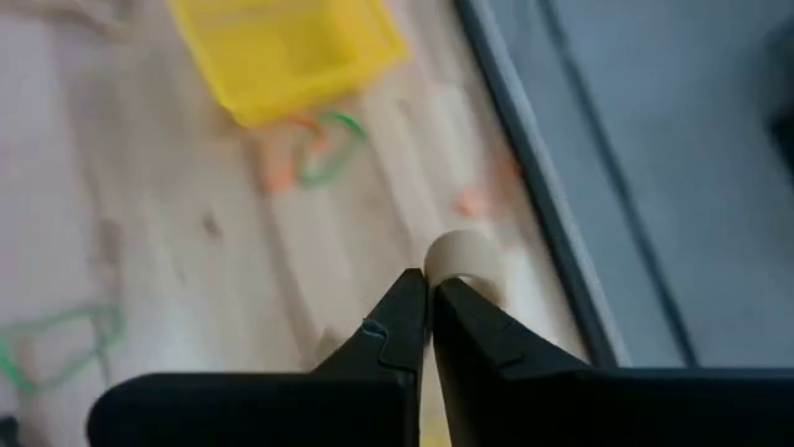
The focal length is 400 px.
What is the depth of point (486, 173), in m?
0.388
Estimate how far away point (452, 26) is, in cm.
42.5
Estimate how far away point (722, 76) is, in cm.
204.1
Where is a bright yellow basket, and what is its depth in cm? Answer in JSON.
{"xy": [285, 51], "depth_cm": 35.8}
